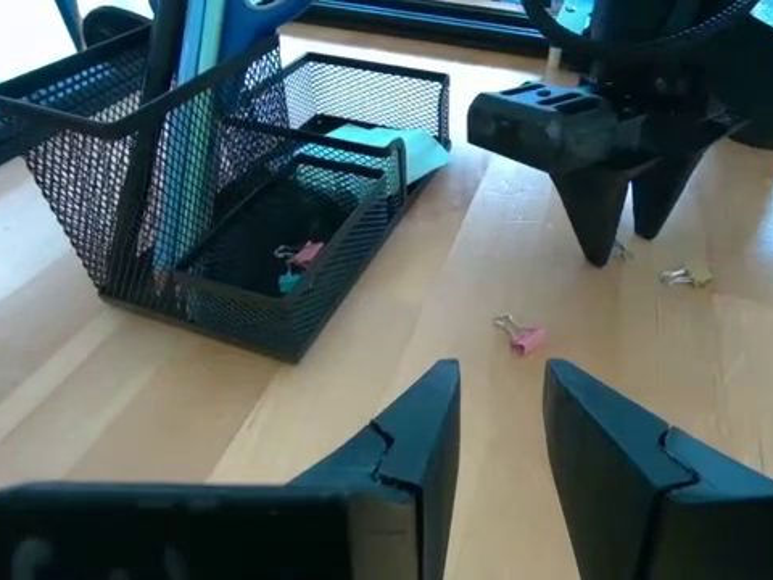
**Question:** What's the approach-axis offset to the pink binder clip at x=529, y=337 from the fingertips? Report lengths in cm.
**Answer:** 12.3

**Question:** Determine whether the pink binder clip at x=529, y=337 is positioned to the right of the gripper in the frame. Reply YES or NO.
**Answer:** YES.

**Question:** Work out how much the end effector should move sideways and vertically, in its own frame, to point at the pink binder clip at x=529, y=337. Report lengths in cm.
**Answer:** right 2.5 and down 4.5

